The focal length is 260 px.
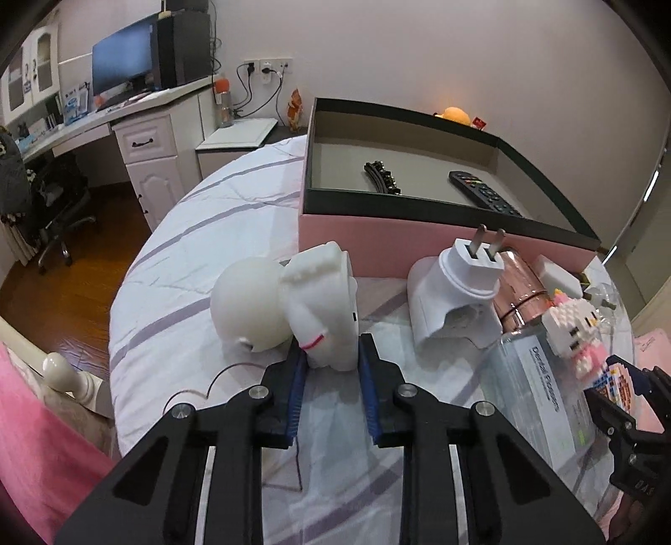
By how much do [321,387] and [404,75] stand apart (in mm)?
1401

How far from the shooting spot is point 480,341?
131 millimetres

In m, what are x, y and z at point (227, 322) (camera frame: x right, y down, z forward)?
(-0.042, 0.019, 0.099)

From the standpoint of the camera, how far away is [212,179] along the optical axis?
23.1 centimetres

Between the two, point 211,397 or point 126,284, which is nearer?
point 211,397

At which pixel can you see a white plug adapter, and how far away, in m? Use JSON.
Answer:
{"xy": [457, 289], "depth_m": 0.113}

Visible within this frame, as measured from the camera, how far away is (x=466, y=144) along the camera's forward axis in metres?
0.302

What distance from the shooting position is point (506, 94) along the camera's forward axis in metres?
0.914

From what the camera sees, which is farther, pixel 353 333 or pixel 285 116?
pixel 285 116

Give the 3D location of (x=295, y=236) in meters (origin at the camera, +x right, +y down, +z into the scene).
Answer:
(-0.023, -0.028, 0.178)

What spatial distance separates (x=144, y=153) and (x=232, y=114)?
0.544 meters

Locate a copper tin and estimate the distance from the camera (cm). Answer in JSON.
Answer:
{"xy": [516, 294], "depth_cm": 12.4}

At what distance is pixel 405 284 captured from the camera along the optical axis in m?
0.160

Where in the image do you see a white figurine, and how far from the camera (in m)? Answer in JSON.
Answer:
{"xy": [319, 302], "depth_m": 0.100}

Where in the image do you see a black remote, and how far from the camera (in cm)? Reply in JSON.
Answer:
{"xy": [482, 193], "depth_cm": 22.5}

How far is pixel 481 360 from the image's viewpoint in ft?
0.419

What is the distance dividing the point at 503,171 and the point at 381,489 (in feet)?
1.300

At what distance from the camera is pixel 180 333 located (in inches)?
4.77

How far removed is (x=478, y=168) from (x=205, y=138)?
1.151 m

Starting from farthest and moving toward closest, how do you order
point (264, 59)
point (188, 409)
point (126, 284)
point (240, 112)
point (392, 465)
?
point (240, 112) → point (264, 59) → point (126, 284) → point (392, 465) → point (188, 409)

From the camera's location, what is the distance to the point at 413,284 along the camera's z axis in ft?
0.466

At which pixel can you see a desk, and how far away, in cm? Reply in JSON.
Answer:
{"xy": [139, 126], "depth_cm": 65.6}
